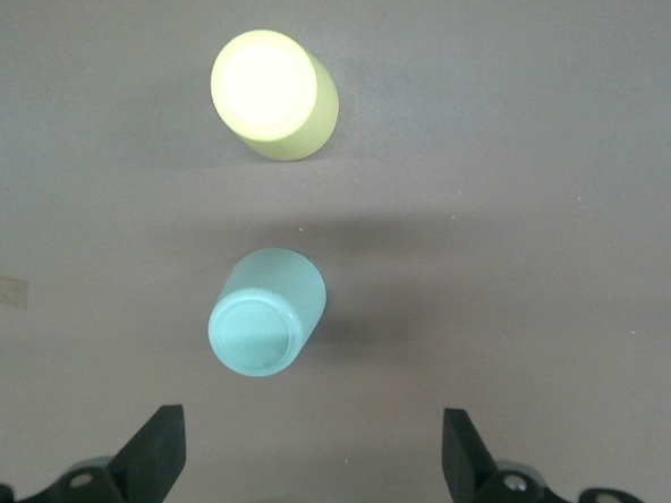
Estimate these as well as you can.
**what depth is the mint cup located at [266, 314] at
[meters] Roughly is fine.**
approximately 0.26 m

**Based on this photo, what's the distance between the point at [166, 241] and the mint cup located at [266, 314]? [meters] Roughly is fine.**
approximately 0.13 m

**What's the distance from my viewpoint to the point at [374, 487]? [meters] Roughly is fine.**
approximately 0.37 m

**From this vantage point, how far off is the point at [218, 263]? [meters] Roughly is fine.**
approximately 0.34 m

